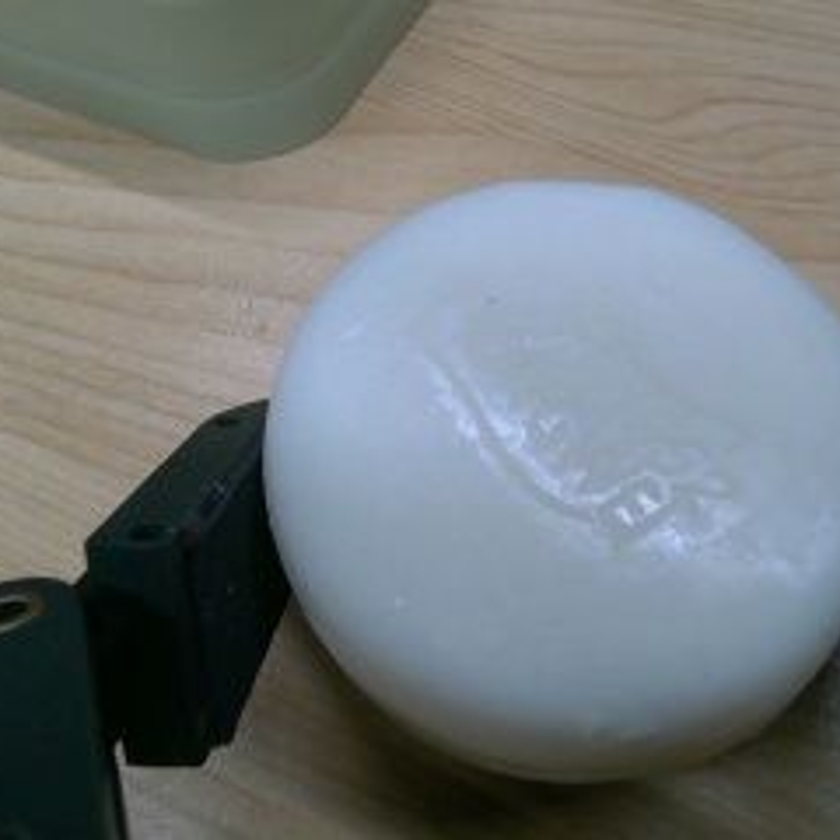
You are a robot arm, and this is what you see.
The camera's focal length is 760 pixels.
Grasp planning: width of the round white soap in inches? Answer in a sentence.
Side to side, the width of the round white soap is about 2.3 in.
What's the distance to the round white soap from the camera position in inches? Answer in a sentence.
The scene depth at the round white soap is 2.7 in.
